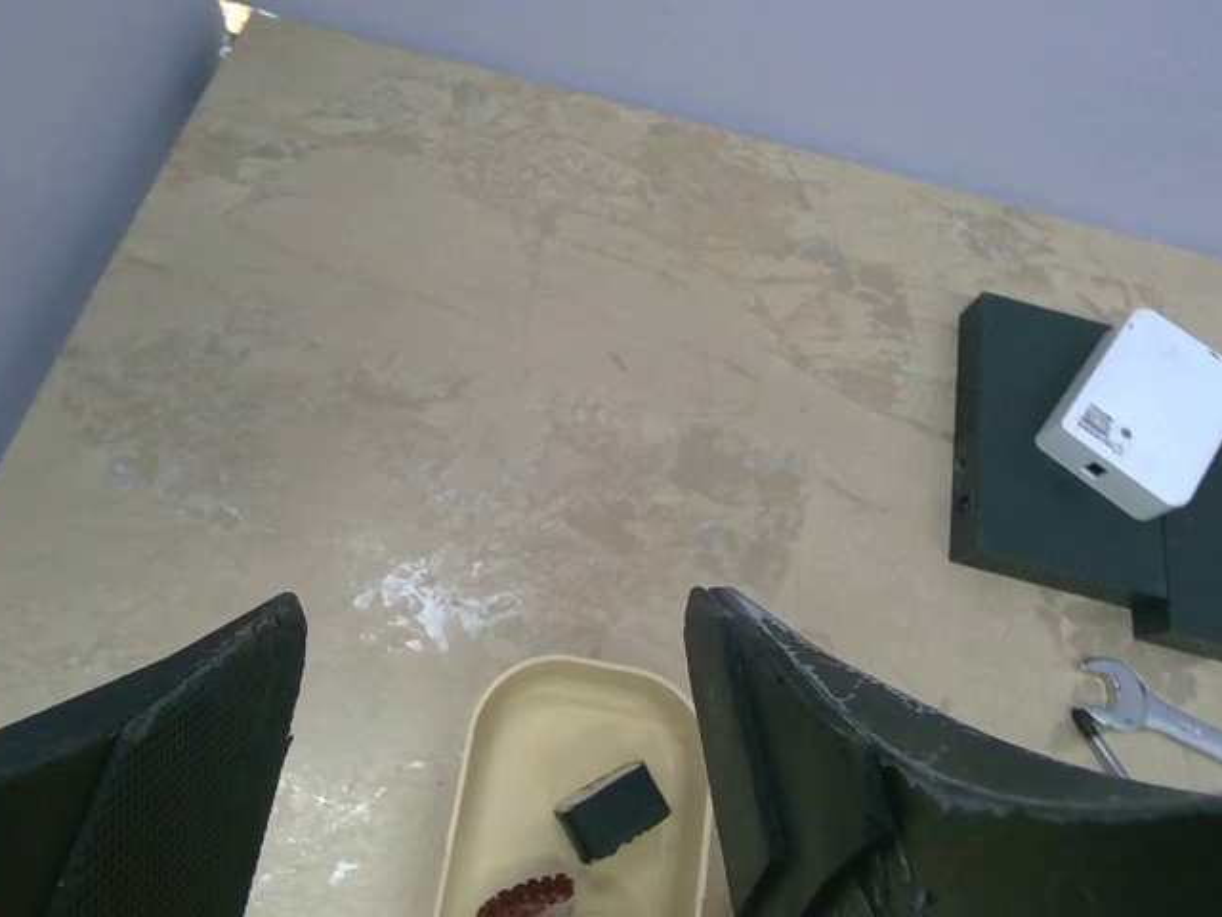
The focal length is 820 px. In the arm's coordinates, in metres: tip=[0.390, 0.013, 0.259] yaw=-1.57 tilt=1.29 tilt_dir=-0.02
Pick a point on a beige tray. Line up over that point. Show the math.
Beige tray: pixel (577, 715)
Going straight down, the gripper lands at: (488, 750)
Offset right in the picture ≈ 0.040 m
Offset up in the picture ≈ 0.016 m
Picture right, in the arm's axes = (cos(yaw), sin(yaw)) = (cos(-1.57), sin(-1.57)) = (0.001, -1.000)
Picture up, in the arm's axes = (-sin(yaw), cos(yaw)) = (1.000, 0.001)
Move = offset right * picture right + offset up * picture up = 0.040 * (0.001, -1.000) + 0.016 * (1.000, 0.001) = (0.016, -0.040) m
Goal = tip + move = (0.390, 0.013) + (0.016, -0.040) = (0.406, -0.027) m
Distance to move = sqrt(0.016^2 + (-0.040)^2) = 0.043 m
Lined up already (within 0.02 m)? 0.043 >= 0.02, so no
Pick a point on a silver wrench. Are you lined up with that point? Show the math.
Silver wrench: pixel (1133, 711)
Going straight down, the gripper lands at: (488, 750)
Offset right in the picture ≈ 0.315 m
Offset up in the picture ≈ 0.021 m
Picture right, in the arm's axes = (cos(yaw), sin(yaw)) = (cos(-1.57), sin(-1.57)) = (0.001, -1.000)
Picture up, in the arm's axes = (-sin(yaw), cos(yaw)) = (1.000, 0.001)
Move = offset right * picture right + offset up * picture up = 0.315 * (0.001, -1.000) + 0.021 * (1.000, 0.001) = (0.021, -0.315) m
Goal = tip + move = (0.390, 0.013) + (0.021, -0.315) = (0.411, -0.302) m
Distance to move = sqrt(0.021^2 + (-0.315)^2) = 0.316 m
Lined up (within 0.02 m)? 0.316 >= 0.02, so no
